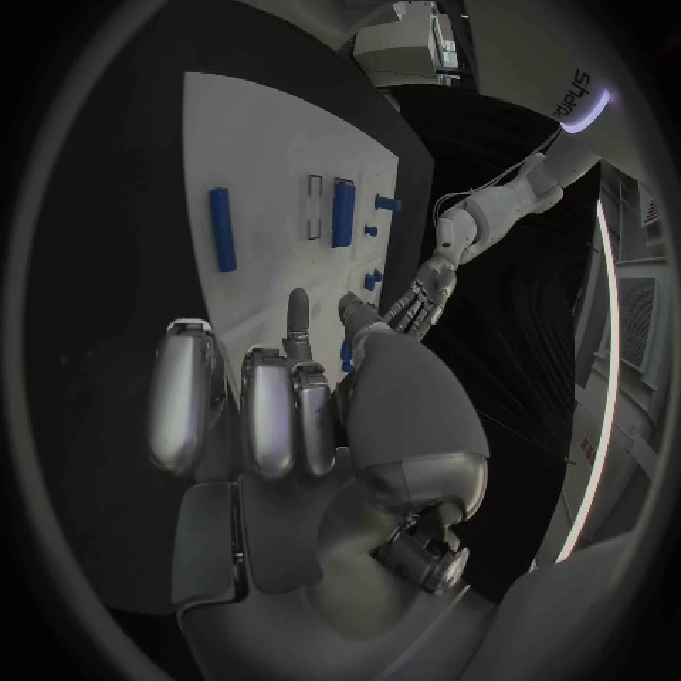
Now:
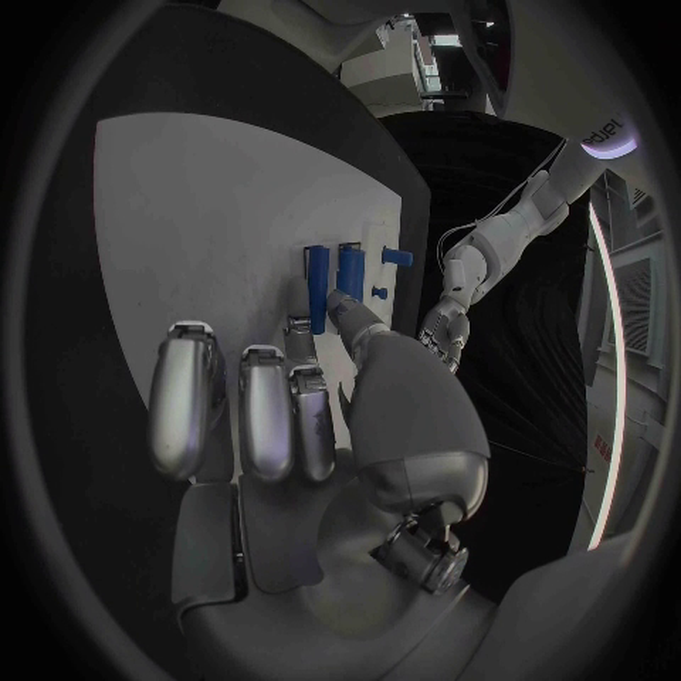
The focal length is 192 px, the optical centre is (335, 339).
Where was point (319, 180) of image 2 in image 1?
[325, 132]
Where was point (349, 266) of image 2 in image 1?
[343, 196]
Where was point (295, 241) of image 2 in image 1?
[305, 172]
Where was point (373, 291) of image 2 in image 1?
[365, 229]
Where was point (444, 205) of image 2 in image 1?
[450, 178]
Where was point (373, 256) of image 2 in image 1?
[367, 199]
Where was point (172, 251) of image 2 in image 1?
[228, 159]
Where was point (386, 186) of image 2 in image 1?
[383, 145]
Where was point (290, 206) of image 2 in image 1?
[303, 147]
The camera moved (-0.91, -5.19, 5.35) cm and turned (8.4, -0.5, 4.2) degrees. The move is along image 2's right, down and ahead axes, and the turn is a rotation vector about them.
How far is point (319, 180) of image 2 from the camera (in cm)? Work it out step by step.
In image 1: (325, 132)
Lens distortion: too large to triangulate
Estimated depth ~ 14.1 cm
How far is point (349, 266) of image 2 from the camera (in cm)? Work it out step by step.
In image 1: (343, 196)
Lens distortion: too large to triangulate
Estimated depth ~ 15.8 cm
